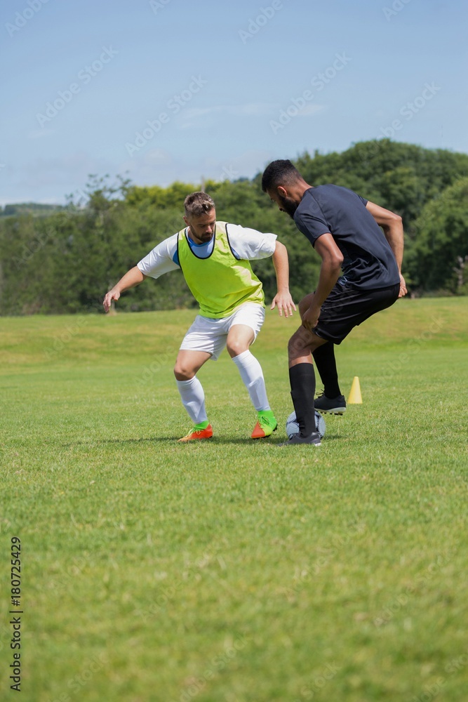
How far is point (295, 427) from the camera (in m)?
7.113
